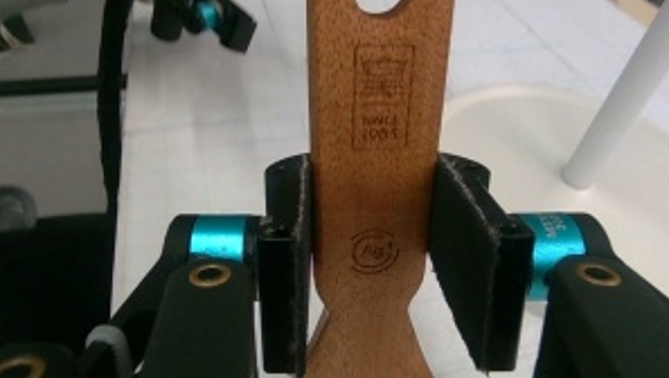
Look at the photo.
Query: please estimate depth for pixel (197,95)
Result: about 36.2 centimetres
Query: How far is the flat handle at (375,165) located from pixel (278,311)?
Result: about 3.3 centimetres
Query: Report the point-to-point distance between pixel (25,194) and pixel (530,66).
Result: about 46.0 centimetres
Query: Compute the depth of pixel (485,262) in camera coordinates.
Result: about 7.4 centimetres
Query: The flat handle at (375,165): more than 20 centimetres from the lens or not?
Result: no
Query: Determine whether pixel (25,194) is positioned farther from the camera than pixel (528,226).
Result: yes
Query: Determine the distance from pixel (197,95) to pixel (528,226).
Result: about 32.6 centimetres
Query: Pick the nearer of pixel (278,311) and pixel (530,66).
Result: pixel (278,311)
